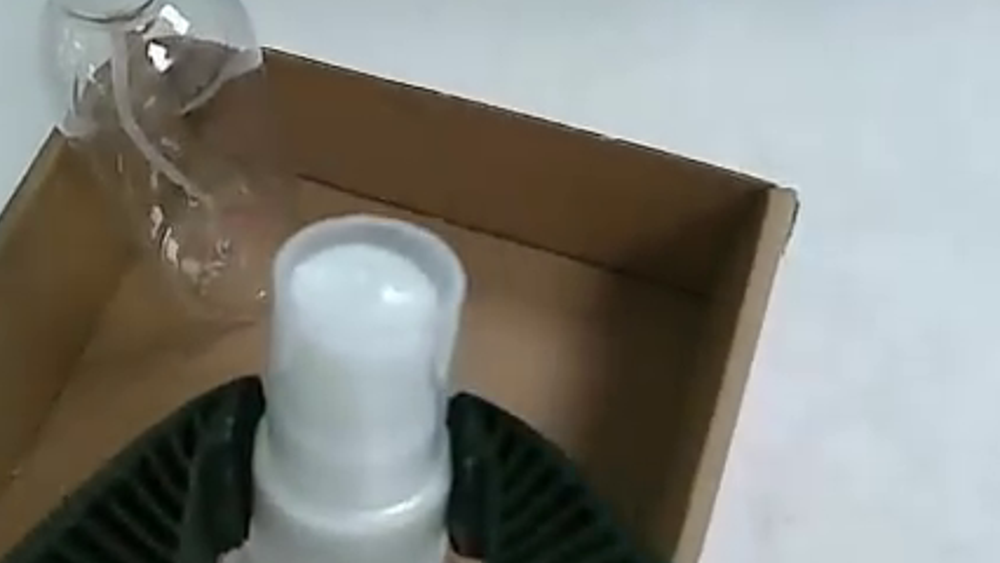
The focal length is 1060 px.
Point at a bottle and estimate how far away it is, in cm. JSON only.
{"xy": [146, 41], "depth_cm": 18.5}
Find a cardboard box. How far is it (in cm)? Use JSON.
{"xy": [620, 259], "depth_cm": 25.4}
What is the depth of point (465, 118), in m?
0.23
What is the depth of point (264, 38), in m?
0.31
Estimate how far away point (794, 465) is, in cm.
23.6
